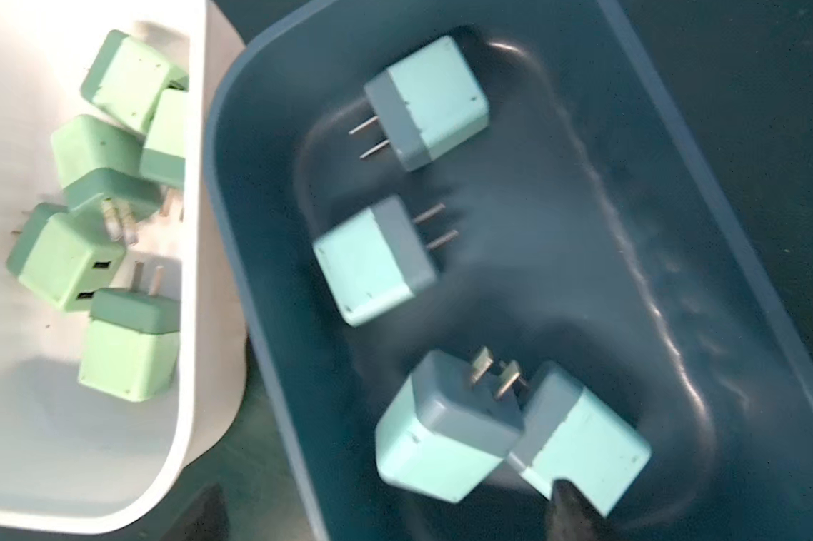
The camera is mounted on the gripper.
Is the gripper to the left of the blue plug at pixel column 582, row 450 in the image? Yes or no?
yes
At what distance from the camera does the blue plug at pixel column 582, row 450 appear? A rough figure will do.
191 millimeters
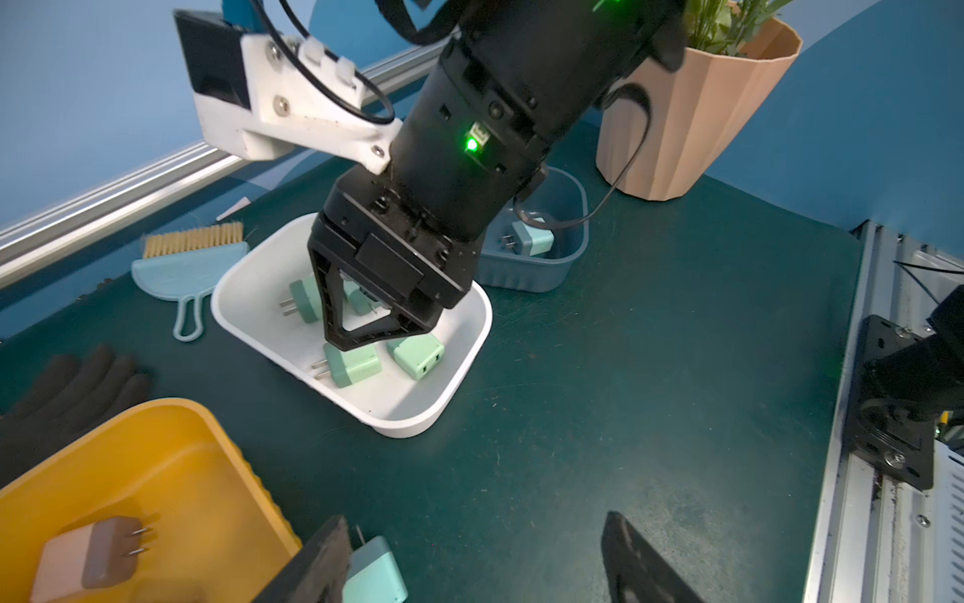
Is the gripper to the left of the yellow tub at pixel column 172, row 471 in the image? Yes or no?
no
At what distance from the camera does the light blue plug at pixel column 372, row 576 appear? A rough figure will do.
235 millimeters
